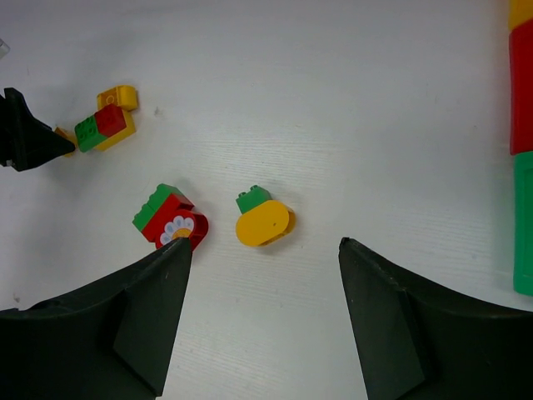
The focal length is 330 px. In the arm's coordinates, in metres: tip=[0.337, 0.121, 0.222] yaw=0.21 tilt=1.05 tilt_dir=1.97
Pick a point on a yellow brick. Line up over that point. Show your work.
Yellow brick: pixel (122, 96)
Where the gripper would land: (329, 249)
Error right in the image ≈ -0.272 m
Error up in the image ≈ 0.209 m
Image right, in the arm's axes = (cos(yaw), sin(yaw)) = (cos(0.21), sin(0.21)) = (0.978, 0.208)
Image up, in the arm's axes = (-sin(yaw), cos(yaw)) = (-0.208, 0.978)
Move = error right × image right + error up × image up = -0.272 × (0.978, 0.208) + 0.209 × (-0.208, 0.978) = (-0.309, 0.148) m
Goal = tip + move = (0.337, 0.121) + (-0.309, 0.148) = (0.028, 0.269) m
Distance to move = √((-0.309)² + 0.148²) = 0.343 m
Lined up to begin with (within 0.02 m)? 0.343 ≥ 0.02, so no
